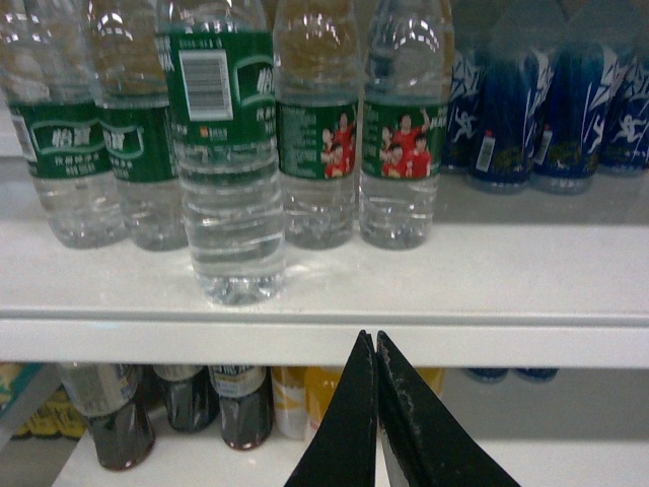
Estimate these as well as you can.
Q: Is the surface at (304, 202) more in the foreground than the surface at (320, 456)?
Options: No | Yes
A: No
Q: What's the distance between the surface at (553, 31) and the surface at (366, 150)?
Options: 48.6 cm | 24.6 cm
A: 24.6 cm
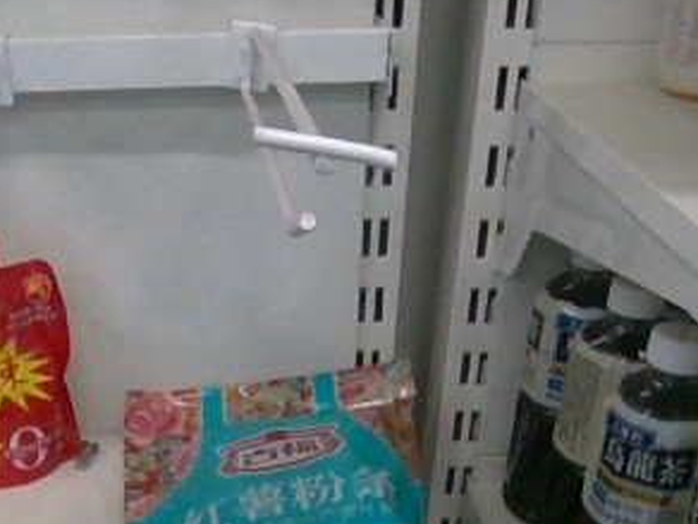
Q: Is the surface at (656, 238) more in the foreground than the surface at (311, 44)?
Options: Yes | No
A: Yes
Q: What's the distance between the surface at (658, 252) and the surface at (311, 44)?
Options: 24.3 cm | 14.3 cm | 41.3 cm | 70.4 cm
A: 24.3 cm
